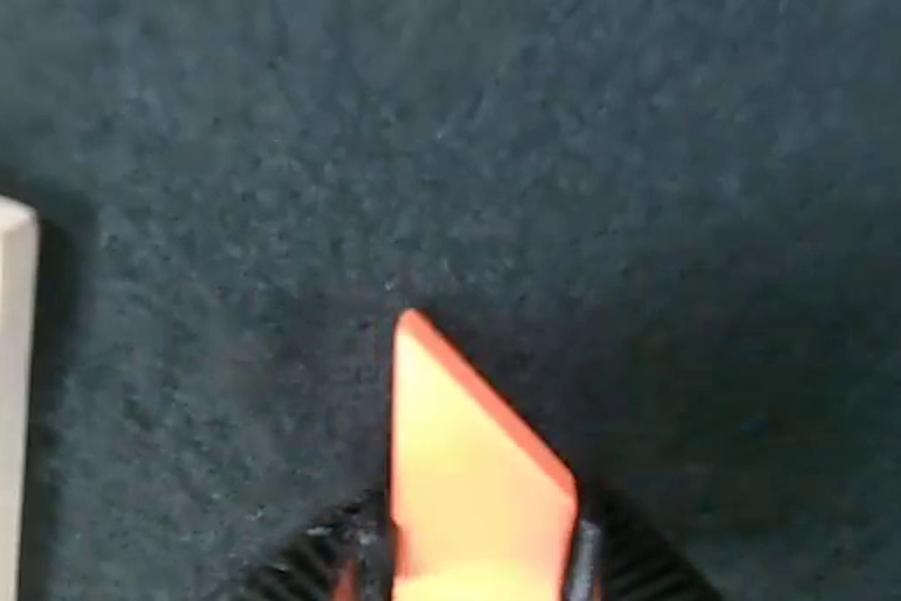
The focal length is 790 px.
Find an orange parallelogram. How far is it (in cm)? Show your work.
Pixel: (482, 497)
Opposite edges: (392, 518), (572, 520)
Span in the image = sqrt((572 - 392)^2 + (520 - 518)^2) = 180 px
Actual span: about 2.8 cm
Distance from the camera = focal length * actual span / span in the image = 790 * 2.8 / 180 = 12.3 cm
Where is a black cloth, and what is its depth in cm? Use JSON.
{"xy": [711, 227], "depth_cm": 10.3}
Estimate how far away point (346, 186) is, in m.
0.102
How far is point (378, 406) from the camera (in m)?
0.120
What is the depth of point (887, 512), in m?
0.127
